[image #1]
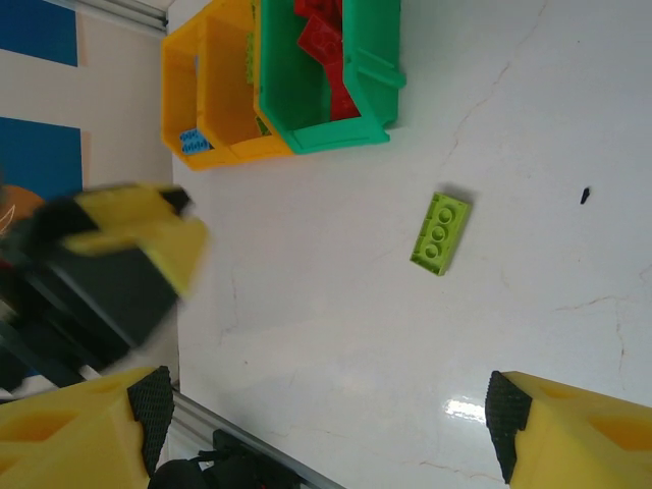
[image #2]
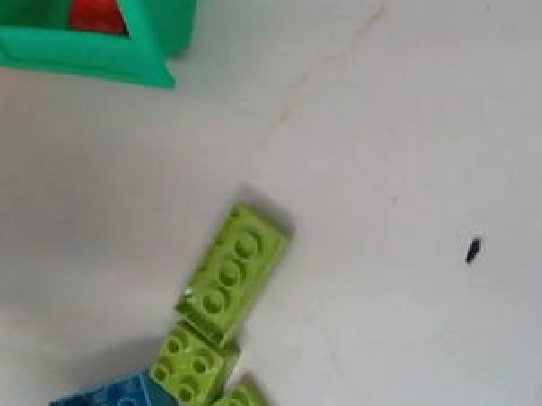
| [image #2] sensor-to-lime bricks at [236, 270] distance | 34.6 cm. |
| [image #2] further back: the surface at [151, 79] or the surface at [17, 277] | The surface at [17, 277]. |
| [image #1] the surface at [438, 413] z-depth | 35.0 cm. |
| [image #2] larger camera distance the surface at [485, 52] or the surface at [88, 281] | The surface at [88, 281]. |
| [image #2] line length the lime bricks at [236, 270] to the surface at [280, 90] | 9.0 cm. |
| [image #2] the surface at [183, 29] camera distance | 35.3 cm. |
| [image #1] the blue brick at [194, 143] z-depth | 55.0 cm. |
